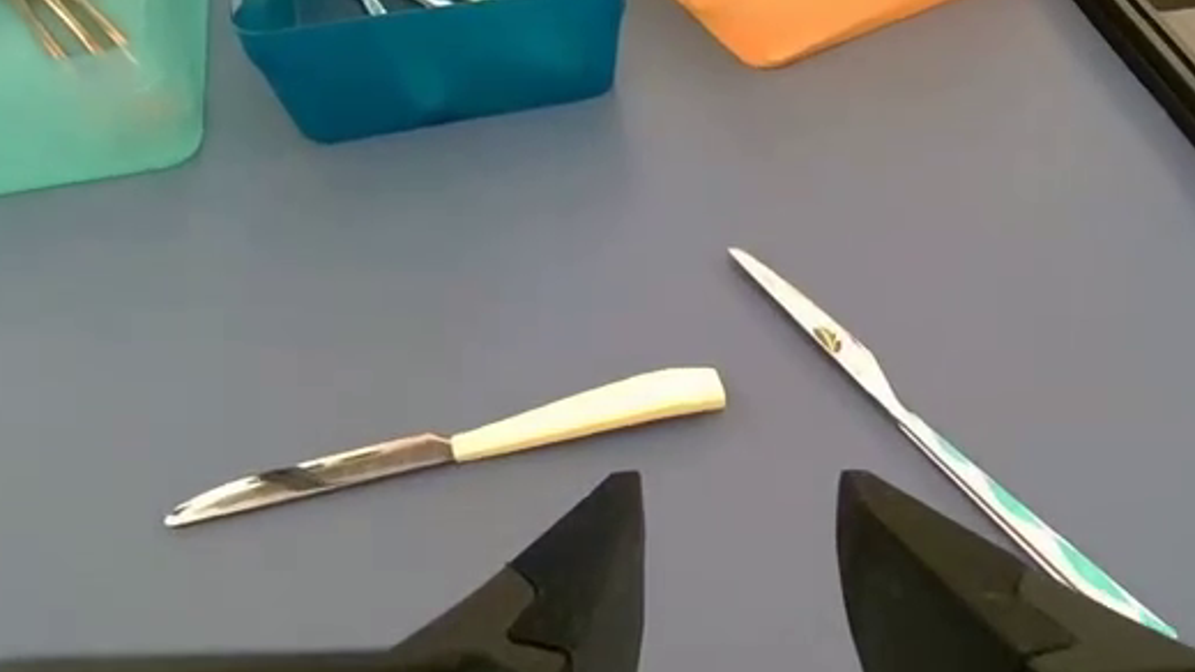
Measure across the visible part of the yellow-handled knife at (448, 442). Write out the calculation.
Actual size ~ 20.6 cm
Edges: (192, 498), (719, 383)
Size in the image = sqrt((719 - 192)**2 + (498 - 383)**2) = 539 px
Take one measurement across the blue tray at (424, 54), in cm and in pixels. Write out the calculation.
Actual size ~ 17.2 cm
Edges: (252, 62), (615, 62)
Size in the image = 615 - 252 = 363 px
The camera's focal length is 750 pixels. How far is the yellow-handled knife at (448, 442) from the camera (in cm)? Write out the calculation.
Depth = focal length * actual size / size in the image = 750 * 20.6 / 539 = 28.7 cm
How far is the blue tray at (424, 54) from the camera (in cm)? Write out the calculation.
Depth = focal length * actual size / size in the image = 750 * 17.2 / 363 = 35.5 cm
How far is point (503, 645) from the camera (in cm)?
6.1
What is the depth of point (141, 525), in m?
0.278
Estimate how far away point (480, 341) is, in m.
0.323
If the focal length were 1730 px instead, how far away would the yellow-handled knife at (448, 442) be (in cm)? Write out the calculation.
Depth = focal length * actual size / size in the image = 1730 * 20.6 / 539 = 66.1 cm
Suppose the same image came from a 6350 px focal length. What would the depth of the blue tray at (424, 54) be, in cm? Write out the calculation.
Depth = focal length * actual size / size in the image = 6350 * 17.2 / 363 = 300.9 cm
